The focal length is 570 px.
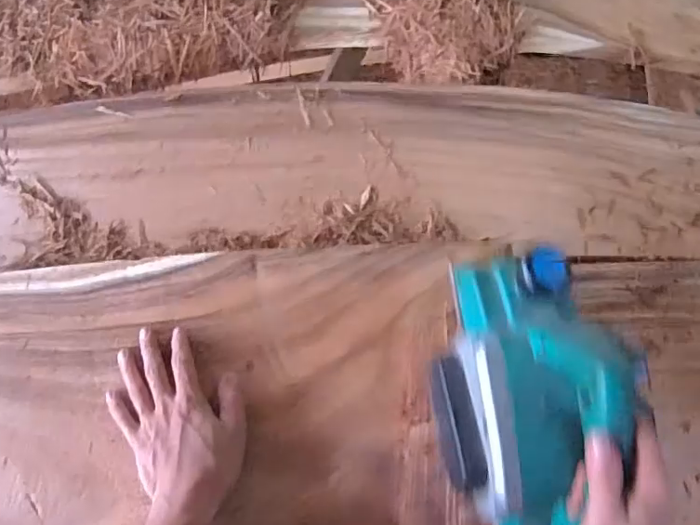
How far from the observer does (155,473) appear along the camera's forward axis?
1.452ft

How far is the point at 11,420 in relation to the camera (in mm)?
480

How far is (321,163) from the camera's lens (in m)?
0.657

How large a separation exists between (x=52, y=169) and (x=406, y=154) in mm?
440

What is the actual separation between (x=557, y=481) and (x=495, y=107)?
0.497m

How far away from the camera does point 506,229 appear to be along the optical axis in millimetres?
642

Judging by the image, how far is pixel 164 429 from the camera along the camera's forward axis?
0.454 meters

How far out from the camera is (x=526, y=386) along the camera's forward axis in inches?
16.38

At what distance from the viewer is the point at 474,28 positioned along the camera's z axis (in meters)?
0.774

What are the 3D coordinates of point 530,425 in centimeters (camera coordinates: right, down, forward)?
(13.7, 12.3, 40.8)

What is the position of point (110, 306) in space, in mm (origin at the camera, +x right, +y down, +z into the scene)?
(-240, 37, 535)

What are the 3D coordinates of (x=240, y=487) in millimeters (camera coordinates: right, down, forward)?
(-100, 193, 466)

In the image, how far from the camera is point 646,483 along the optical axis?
32.4 centimetres

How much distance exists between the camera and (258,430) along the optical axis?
0.490 meters
